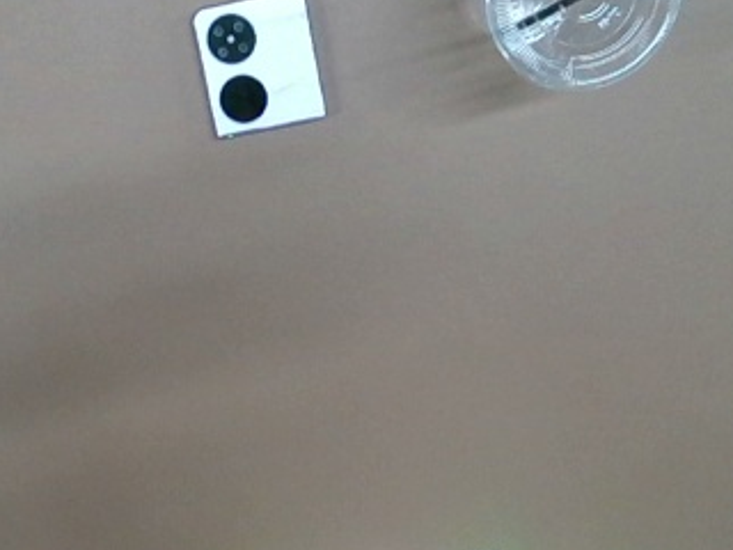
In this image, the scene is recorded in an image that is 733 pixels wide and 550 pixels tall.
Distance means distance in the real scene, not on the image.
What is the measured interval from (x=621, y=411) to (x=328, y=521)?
0.24 meters

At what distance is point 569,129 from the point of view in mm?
619

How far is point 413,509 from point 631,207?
281mm

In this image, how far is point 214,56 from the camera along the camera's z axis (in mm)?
579

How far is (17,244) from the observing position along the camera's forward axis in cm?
60.9

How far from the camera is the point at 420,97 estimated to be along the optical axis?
0.60 metres

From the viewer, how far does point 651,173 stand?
2.082 feet

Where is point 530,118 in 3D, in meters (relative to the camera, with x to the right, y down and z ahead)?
(0.109, -0.107, 0.614)

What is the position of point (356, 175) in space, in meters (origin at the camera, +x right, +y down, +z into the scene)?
(-0.009, -0.069, 0.616)

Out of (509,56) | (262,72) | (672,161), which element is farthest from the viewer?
(672,161)

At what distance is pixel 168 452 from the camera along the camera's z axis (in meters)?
0.67

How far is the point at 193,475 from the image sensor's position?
0.68m

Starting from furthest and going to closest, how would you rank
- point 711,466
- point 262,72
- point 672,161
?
point 711,466
point 672,161
point 262,72

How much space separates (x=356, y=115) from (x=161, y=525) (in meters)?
0.35

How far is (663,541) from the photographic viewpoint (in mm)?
734

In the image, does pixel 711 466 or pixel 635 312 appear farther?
pixel 711 466

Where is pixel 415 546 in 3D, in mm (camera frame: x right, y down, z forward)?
(37, 215, 717)

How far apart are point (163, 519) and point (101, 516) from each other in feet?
0.16

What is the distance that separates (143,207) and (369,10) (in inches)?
8.06

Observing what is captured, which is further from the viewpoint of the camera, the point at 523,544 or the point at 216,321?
the point at 523,544

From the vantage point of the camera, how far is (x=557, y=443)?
697 millimetres

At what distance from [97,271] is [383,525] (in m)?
0.30

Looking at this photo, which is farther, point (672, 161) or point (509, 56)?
point (672, 161)
